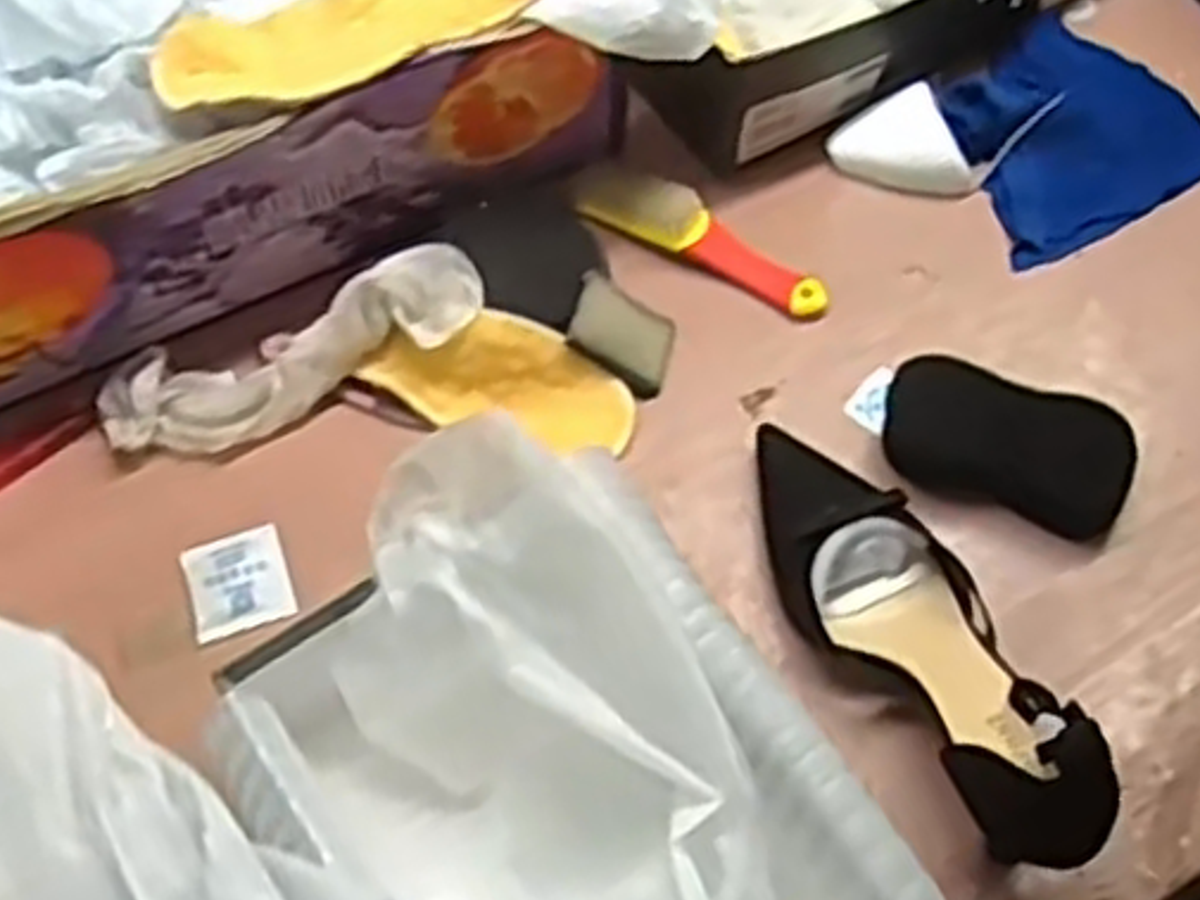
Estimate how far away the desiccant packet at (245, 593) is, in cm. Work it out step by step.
Edges: (188, 602), (289, 570)
True size ≈ 5.0 cm
Apparent size = √((289 − 188)² + (602 − 570)²) = 106 px
Focal length ≈ 1470 px
Distance from the camera = focal length × true size / apparent size = 1470 × 5.0 / 106 = 69.3 cm
